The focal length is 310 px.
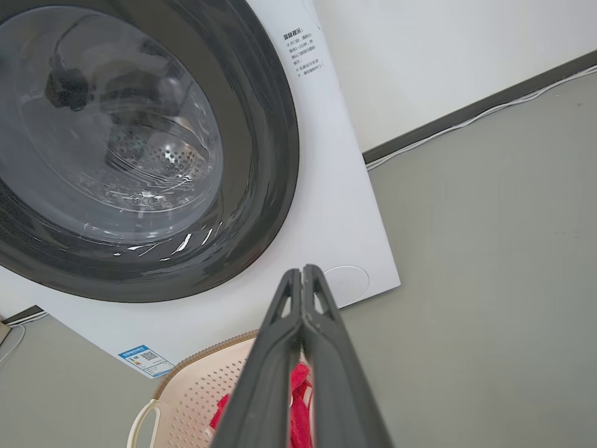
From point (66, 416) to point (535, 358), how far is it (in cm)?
103.6

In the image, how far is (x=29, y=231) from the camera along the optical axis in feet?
1.510

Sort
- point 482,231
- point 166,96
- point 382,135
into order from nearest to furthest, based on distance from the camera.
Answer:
point 166,96 < point 482,231 < point 382,135

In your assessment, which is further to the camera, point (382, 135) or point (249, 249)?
point (382, 135)

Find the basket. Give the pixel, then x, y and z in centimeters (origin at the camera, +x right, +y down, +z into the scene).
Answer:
[193,392], at (-19.0, 30.4, 52.6)

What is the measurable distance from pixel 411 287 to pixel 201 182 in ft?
1.445

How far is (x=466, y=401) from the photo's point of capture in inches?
16.12

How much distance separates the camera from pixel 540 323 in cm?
44.0

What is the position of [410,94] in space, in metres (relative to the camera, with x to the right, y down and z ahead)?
(0.305, -0.350, 0.853)

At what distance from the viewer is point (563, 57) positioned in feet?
2.727

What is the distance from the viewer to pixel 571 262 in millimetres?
489

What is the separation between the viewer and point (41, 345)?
1031 millimetres

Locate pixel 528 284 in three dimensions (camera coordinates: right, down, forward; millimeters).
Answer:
(385, 101, 496)

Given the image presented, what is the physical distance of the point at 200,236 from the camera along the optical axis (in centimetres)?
48.1

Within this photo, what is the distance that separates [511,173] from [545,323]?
1.310 ft

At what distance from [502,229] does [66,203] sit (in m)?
0.788

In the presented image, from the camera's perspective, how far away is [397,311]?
1.897 feet

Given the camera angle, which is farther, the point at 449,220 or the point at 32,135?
the point at 449,220
